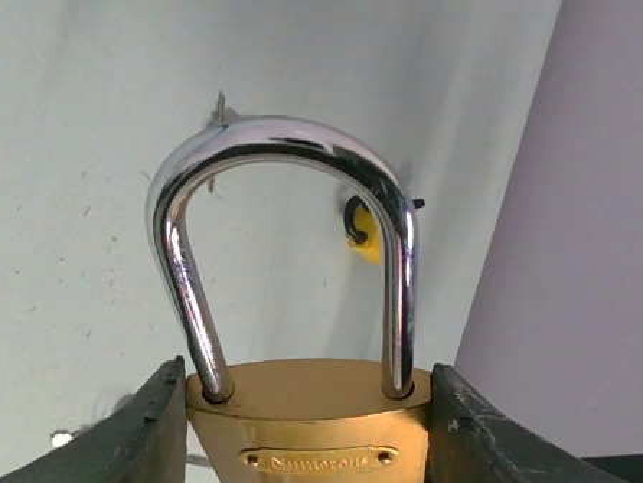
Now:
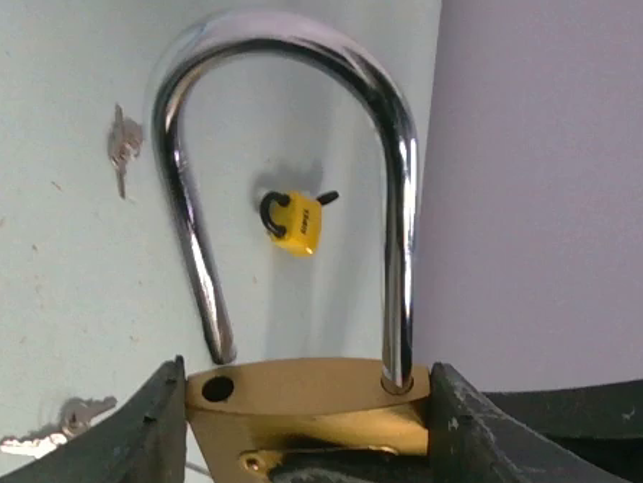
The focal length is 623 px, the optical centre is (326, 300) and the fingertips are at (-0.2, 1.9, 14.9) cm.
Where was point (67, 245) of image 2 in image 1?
[147, 239]
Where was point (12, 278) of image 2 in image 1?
[88, 270]
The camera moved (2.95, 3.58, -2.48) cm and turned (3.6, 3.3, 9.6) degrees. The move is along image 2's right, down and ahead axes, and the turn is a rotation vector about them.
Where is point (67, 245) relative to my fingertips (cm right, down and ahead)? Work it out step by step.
In image 1: (147, 239)
Lens distortion: small
Without the rotation = (147, 239) rotated by (-3.6, -3.3, -9.6) degrees = (104, 312)
Shift in y = 312 - 245 = 67 px
Pixels from centre = 312 - 300 = 12 px
Depth = (focal length * move down - pixels from centre * move ahead) / shift = (623 * 3.58 - 12 * (-2.48)) / 67 = (2230.34 - (-29.76)) / 67 = 2260.1 / 67 = 33.7 cm
Right of the camera = (x - centre x) * depth / focal length = (67 - 326) * 33.7 / 623 = -14.0 cm
Down from the camera = (y - centre y) * depth / focal length = (245 - 300) * 33.7 / 623 = -3.0 cm
From the fingertips = (right, down, depth) - fingertips = (-14.0, -3.0, 33.7) - (-0.2, 1.9, 14.9) = (-13.8, -4.9, 18.8) cm
Between the fingers? no
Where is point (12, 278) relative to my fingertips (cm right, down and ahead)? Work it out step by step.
In image 1: (88, 270)
Lens distortion: small
Without the rotation = (88, 270) rotated by (-3.6, -3.3, -9.6) degrees = (47, 353)
Shift in y = 353 - 278 = 75 px
Pixels from centre = 353 - 300 = 53 px
Depth = (focal length * move down - pixels from centre * move ahead) / shift = (623 * 3.58 - 53 * (-2.48)) / 75 = (2230.34 - (-131.44)) / 75 = 2361.78 / 75 = 31.5 cm
Right of the camera = (x - centre x) * depth / focal length = (12 - 326) * 31.5 / 623 = -15.9 cm
Down from the camera = (y - centre y) * depth / focal length = (278 - 300) * 31.5 / 623 = -1.1 cm
From the fingertips = (right, down, depth) - fingertips = (-15.9, -1.1, 31.5) - (-0.2, 1.9, 14.9) = (-15.7, -3.0, 16.6) cm
Between the fingers? no
